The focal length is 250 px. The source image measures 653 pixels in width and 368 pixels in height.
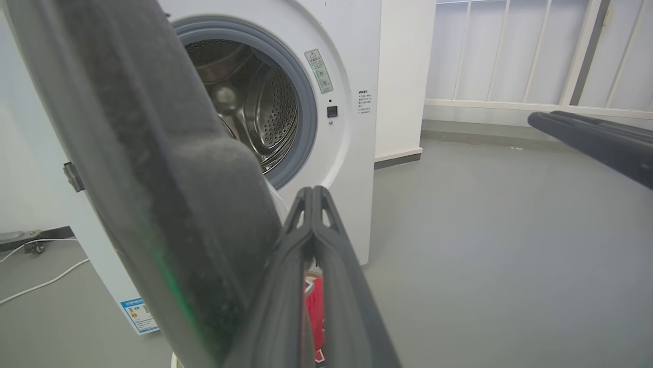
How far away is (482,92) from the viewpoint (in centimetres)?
173.5

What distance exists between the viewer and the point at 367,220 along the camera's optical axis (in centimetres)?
66.7

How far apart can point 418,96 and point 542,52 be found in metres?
0.931

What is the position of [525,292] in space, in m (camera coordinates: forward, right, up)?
(0.656, 0.547, -0.313)

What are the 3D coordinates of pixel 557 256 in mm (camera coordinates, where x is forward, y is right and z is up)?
(755, 736, -250)

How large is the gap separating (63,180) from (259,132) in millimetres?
545

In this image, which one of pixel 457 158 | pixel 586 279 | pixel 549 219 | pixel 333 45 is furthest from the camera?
pixel 457 158

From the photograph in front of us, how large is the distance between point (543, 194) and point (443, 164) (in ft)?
1.552

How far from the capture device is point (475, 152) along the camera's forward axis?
1.528m

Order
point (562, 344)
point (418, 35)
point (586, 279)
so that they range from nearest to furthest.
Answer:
point (562, 344) < point (586, 279) < point (418, 35)

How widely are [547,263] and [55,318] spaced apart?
4.728 ft

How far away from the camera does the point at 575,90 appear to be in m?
1.455

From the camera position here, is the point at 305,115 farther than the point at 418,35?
No

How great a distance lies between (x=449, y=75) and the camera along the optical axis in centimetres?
177.4

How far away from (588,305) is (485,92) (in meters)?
1.525

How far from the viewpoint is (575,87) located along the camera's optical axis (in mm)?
1445

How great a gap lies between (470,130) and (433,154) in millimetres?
551

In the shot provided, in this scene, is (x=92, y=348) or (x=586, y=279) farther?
(x=586, y=279)

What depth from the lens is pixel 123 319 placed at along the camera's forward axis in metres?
0.640

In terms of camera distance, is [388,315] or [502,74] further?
[502,74]

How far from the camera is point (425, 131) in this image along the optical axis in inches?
70.35

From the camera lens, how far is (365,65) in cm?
48.4

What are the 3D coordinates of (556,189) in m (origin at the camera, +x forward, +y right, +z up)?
(1.086, 1.045, -0.057)
